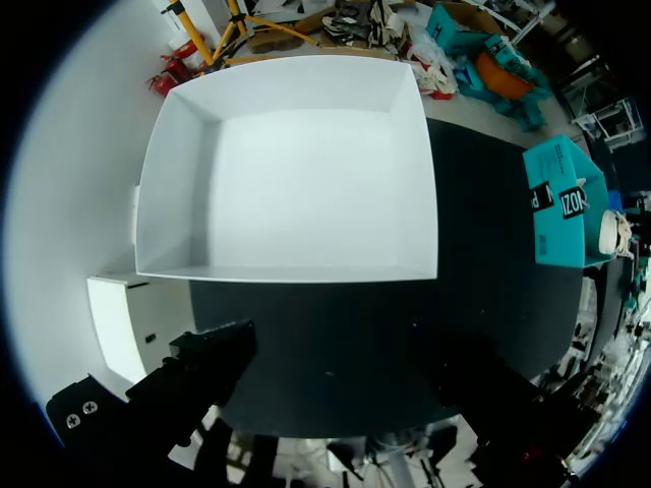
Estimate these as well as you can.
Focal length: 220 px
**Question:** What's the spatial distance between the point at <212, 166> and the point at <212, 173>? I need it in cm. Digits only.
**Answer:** 1.5

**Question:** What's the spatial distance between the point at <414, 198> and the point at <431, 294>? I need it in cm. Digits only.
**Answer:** 18.5

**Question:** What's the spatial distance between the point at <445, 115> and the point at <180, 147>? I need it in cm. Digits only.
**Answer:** 149.2

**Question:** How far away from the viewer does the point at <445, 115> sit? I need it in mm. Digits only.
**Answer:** 1088

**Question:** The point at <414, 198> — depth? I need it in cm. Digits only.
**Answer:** 25.6

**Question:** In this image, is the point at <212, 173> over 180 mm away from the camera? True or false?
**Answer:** true

